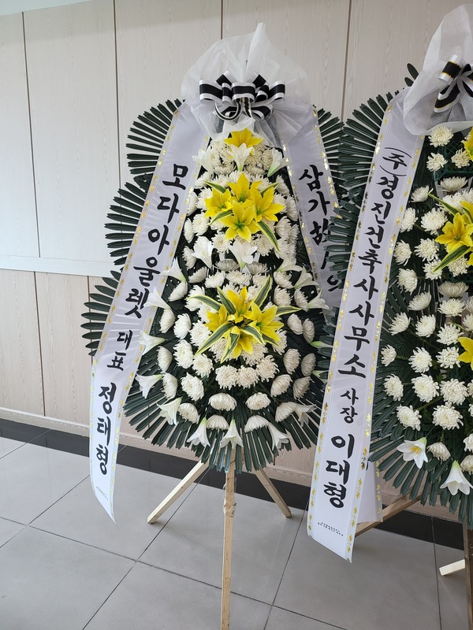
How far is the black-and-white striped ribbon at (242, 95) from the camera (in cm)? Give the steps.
Endpoints: (199, 97), (284, 97)
Actual span: about 29.3 cm
Span in pixels = 284 - 199 = 85 px
Focal length: about 440 px
Depth = focal length * actual span / span in pixels = 440 * 29.3 / 85 = 151.7 cm
